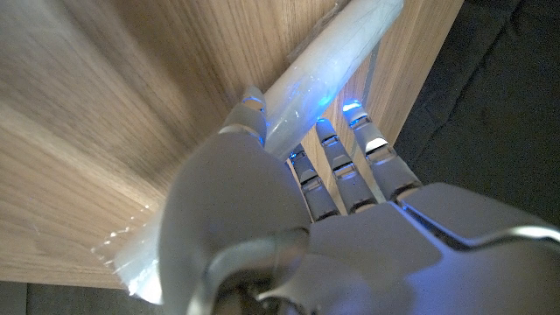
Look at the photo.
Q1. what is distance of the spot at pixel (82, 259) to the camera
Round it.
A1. It's about 0.19m away.

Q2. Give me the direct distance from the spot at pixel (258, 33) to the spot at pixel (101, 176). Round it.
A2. approx 0.17m

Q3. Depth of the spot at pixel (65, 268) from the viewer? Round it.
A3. I'd estimate 0.19m.

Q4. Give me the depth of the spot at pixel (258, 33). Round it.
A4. Estimated at 0.17m.

